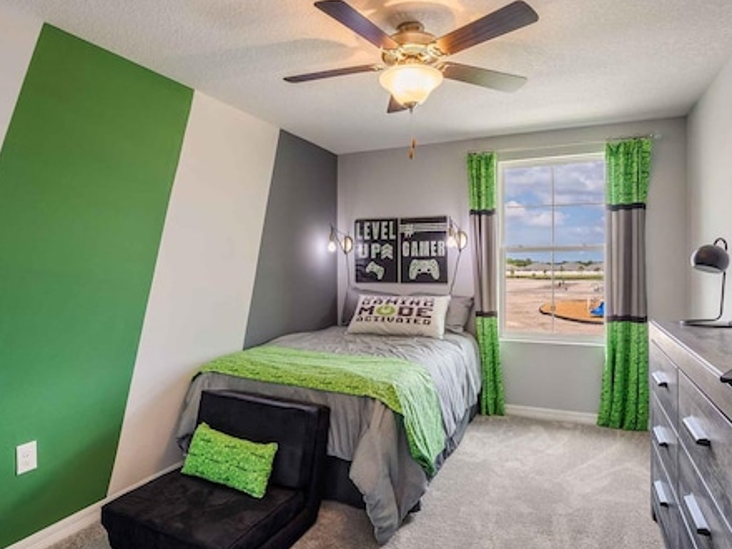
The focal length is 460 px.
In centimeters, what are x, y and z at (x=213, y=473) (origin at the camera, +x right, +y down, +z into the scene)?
(-75, 98, 228)

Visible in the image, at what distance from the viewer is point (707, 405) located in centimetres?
128

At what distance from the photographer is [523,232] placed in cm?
392

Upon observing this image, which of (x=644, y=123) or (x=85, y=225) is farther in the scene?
(x=644, y=123)

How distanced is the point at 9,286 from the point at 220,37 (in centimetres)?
149

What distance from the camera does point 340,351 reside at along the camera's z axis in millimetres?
3119

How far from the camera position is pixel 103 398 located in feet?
8.11

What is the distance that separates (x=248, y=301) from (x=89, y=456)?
141 cm

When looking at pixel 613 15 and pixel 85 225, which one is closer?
pixel 613 15

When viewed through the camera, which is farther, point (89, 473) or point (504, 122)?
point (504, 122)

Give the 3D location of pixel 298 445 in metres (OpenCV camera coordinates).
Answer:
(-0.33, 0.84, 2.26)

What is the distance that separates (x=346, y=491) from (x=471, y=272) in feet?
7.25

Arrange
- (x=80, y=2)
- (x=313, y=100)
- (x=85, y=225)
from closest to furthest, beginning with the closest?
(x=80, y=2) < (x=85, y=225) < (x=313, y=100)

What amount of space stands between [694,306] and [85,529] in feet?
12.8

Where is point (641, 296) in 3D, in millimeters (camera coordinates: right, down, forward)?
(2078, 169, 3393)

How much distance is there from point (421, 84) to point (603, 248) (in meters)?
2.46

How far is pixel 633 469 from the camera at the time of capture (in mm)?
2804

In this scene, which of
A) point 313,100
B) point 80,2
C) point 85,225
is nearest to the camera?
point 80,2

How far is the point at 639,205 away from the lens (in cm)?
337

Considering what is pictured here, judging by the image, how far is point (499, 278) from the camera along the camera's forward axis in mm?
3953

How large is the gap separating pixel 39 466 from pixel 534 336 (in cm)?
343

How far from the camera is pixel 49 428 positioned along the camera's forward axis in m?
2.22

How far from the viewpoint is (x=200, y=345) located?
3.04 metres
